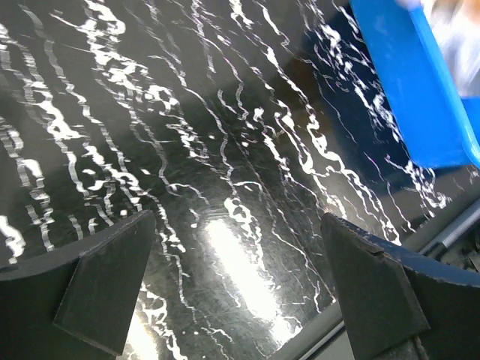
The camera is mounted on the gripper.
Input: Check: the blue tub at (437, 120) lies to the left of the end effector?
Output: nope
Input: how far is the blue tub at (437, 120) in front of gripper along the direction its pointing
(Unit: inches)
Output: Close to 9.5in.
